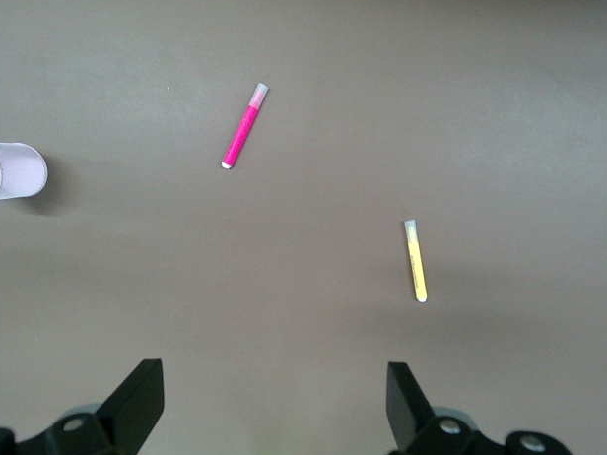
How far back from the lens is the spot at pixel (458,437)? 9.9cm
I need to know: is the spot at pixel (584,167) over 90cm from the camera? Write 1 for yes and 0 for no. 0
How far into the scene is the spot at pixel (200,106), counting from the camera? 56.9cm
